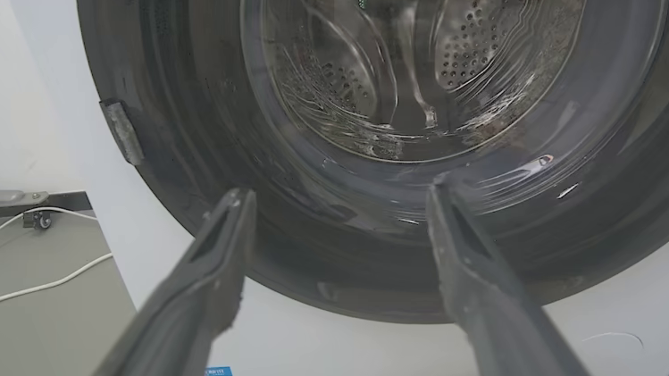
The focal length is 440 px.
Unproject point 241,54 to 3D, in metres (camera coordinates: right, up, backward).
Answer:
(-0.068, 0.097, -0.318)

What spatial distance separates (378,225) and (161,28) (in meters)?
0.224

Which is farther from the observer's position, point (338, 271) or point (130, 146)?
point (338, 271)

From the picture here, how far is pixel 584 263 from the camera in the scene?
14.44 inches

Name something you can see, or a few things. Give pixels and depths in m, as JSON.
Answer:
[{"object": "washing machine door", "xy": [461, 43], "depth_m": 0.366}]

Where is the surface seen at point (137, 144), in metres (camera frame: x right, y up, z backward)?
(-0.139, 0.031, -0.312)

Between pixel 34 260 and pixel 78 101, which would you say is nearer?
pixel 78 101

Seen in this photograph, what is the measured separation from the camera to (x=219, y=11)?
29.5cm

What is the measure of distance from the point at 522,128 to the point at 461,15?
0.121 meters

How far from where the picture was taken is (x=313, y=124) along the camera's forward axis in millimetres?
373

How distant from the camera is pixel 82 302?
0.827 metres

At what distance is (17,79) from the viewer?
92.0 cm

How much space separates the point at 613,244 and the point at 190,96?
355mm

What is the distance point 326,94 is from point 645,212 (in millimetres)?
278

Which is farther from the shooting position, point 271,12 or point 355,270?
point 355,270

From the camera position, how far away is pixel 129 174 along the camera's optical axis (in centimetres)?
36.0

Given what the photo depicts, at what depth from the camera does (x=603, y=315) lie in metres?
0.466

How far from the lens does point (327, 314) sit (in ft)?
1.488
